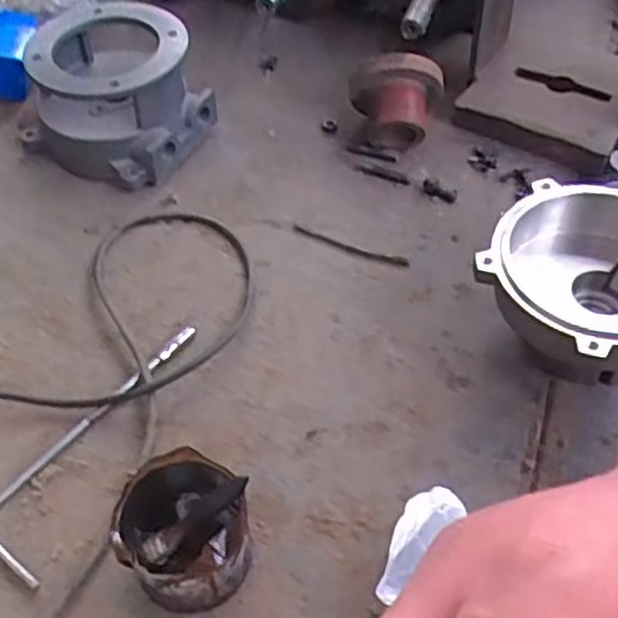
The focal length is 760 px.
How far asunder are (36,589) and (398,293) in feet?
1.504

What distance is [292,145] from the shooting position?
3.329 ft

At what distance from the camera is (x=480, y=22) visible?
0.969 metres

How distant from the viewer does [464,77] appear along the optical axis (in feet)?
3.359

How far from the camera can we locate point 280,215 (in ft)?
3.001

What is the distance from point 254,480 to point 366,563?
4.98 inches

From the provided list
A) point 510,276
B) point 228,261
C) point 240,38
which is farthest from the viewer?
point 240,38

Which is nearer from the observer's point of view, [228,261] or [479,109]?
[228,261]

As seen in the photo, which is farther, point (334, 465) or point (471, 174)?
point (471, 174)

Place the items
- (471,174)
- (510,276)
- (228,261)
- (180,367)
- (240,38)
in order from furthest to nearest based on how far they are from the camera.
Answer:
(240,38) → (471,174) → (228,261) → (180,367) → (510,276)

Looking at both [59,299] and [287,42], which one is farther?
[287,42]

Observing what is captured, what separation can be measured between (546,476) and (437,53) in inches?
23.24

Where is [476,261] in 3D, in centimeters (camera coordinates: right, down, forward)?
(15.7, -4.4, 71.6)

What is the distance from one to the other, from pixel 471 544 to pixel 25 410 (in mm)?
657

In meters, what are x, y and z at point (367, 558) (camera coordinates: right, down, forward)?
(0.049, 0.210, 0.640)

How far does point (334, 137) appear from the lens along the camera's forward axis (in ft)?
3.308

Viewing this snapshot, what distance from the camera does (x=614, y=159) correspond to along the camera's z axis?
90.2 cm

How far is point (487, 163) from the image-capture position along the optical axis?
965 mm

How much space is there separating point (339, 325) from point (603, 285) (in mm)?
268

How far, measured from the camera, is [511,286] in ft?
2.239

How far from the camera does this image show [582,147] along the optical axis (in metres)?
0.928

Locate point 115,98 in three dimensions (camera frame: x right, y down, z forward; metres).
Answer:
(-0.230, -0.251, 0.907)

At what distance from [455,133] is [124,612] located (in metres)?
0.698
